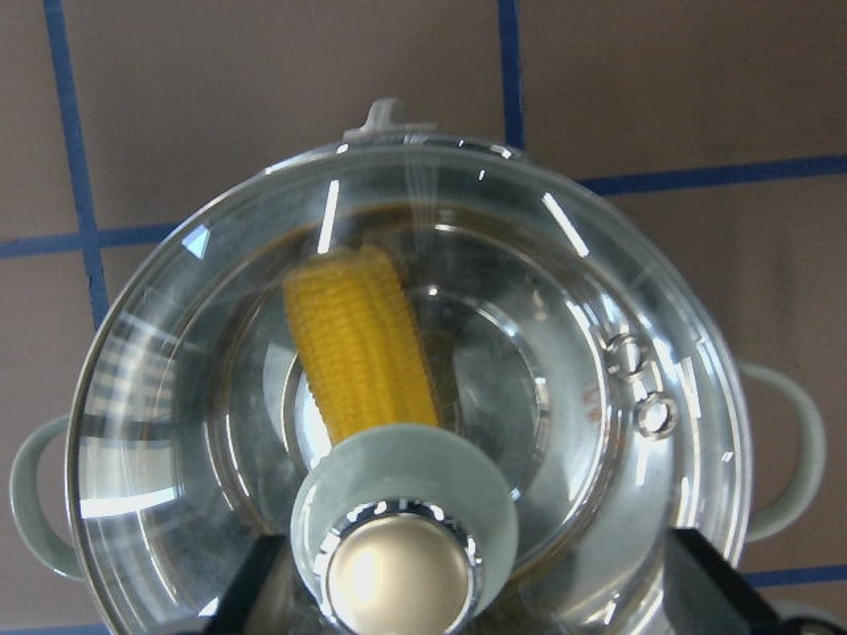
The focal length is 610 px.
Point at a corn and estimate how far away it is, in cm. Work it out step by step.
Position in the image: (351, 323)
Endpoints: (302, 363), (416, 328)
Apparent span = sqrt((416 - 302)^2 + (363 - 328)^2) = 119 px
Physical span: about 4.9 cm
Distance = focal length * physical span / apparent span = 610 * 4.9 / 119 = 25.1 cm
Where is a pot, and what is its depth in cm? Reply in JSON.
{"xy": [580, 377], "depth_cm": 27.0}
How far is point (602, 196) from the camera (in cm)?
32.6
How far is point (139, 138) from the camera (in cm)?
32.5
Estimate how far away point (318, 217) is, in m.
0.218
